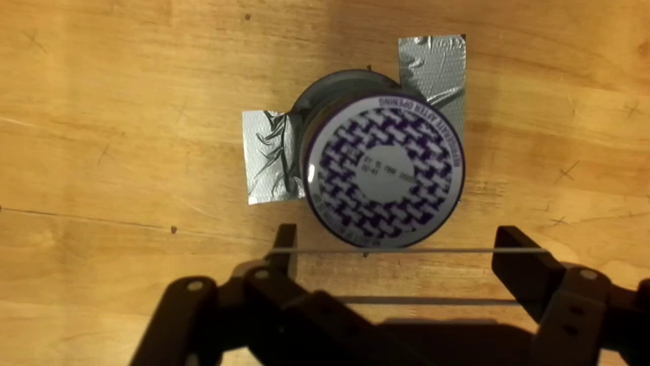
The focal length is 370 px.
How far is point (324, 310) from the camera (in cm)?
8.9
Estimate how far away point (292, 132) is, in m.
0.277
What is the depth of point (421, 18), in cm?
26.2
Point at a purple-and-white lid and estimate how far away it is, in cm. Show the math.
Location: (384, 171)
Opposite edges: (306, 182), (463, 160)
Apparent size = √((463 − 306)² + (182 − 160)²) = 159 px
Physical size ≈ 6.2 cm
Distance = focal length × physical size ÷ apparent size = 370 × 6.2 ÷ 159 = 14.4 cm
